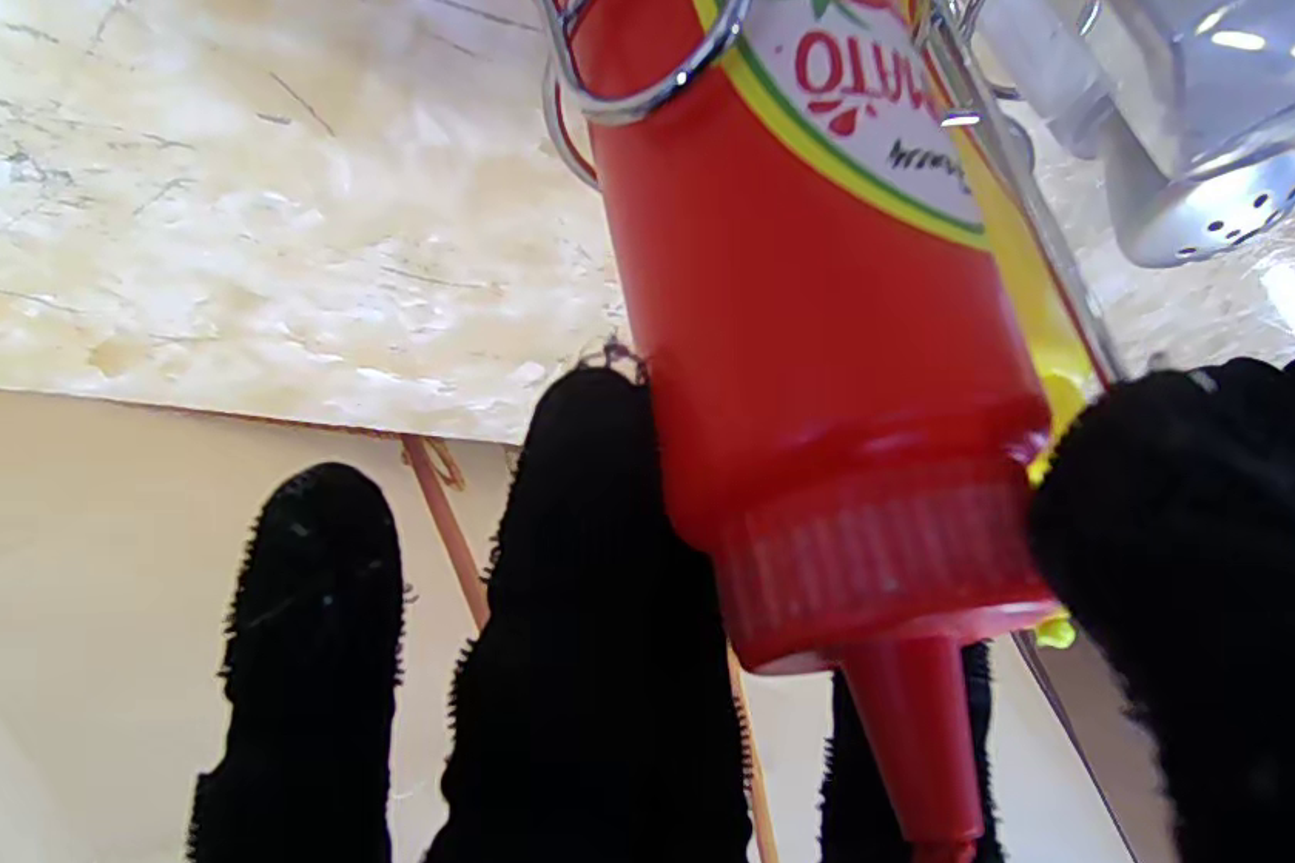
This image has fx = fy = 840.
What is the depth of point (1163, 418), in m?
0.066
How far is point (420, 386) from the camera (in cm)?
33.6
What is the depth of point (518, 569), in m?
0.083
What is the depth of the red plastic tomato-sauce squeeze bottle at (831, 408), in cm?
9.0
